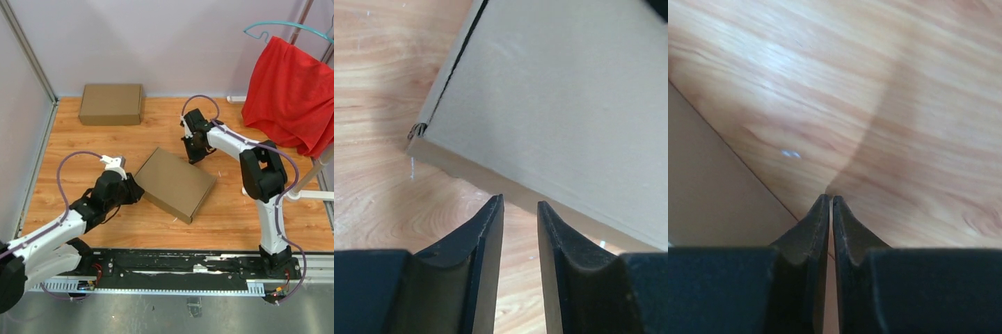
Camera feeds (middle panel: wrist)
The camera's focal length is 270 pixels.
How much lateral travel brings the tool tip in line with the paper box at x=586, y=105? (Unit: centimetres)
4.4 cm right, approximately.
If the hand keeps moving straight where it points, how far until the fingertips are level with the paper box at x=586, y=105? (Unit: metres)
0.074 m or so.
